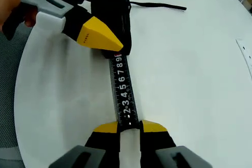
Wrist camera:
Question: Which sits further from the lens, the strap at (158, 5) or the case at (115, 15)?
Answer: The strap

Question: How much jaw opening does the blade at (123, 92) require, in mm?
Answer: 22 millimeters

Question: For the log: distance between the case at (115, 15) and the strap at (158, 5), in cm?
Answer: 15.2 centimeters

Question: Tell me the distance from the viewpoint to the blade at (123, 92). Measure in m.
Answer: 0.121 meters

